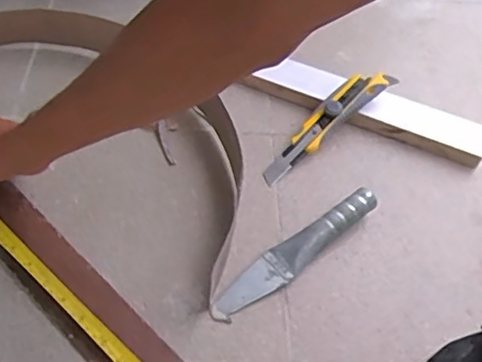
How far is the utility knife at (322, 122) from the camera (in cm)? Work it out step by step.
Edge pixels: (263, 178), (386, 75)
Real size across the view ≈ 18.3 cm
Apparent size = sqrt((386 - 263)^2 + (178 - 75)^2) = 160 px
Focal length ≈ 580 px
Depth = focal length * real size / apparent size = 580 * 18.3 / 160 = 66.3 cm
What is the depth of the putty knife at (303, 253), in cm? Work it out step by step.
Edge pixels: (213, 317), (372, 194)
Real size across the view ≈ 19.4 cm
Apparent size = sqrt((372 - 213)^2 + (317 - 194)^2) = 201 px
Depth = focal length * real size / apparent size = 580 * 19.4 / 201 = 56.0 cm
